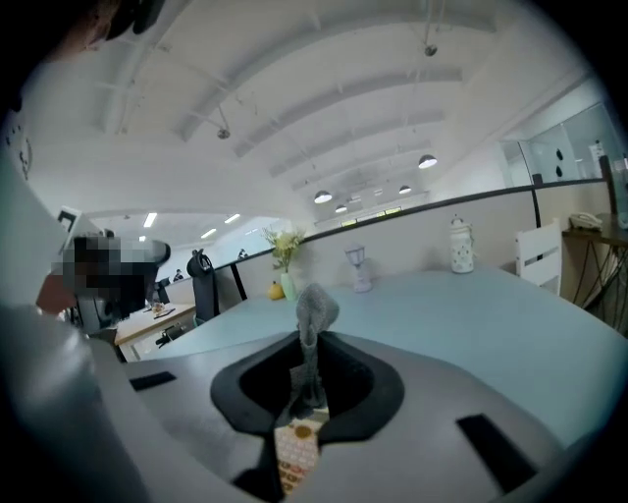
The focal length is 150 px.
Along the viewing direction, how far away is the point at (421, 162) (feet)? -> 9.4 ft
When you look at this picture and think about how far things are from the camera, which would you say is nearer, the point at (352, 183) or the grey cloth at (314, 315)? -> The grey cloth at (314, 315)
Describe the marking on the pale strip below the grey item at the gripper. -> It has rows of small reddish marks on a cream background.
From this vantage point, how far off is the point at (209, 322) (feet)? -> 1.9 ft
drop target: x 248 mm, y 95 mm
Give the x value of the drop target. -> The drop target's x value is 248 mm.
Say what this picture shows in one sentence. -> A gripper's wide-angle camera looks over a pale blue table in an office, with a grey cloth-like item between the jaws and a few objects along the back of the table.
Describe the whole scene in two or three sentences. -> The view is a round, fisheye-style image of a bright office with a white beamed ceiling and hanging lamps. A light blue table stands against a low partition, holding a green vase of yellow flowers, a small yellow-orange round object, a pale lavender item and a white patterned container. A grey and black gripper fills the foreground, and desks and a pixelated area are on the left.
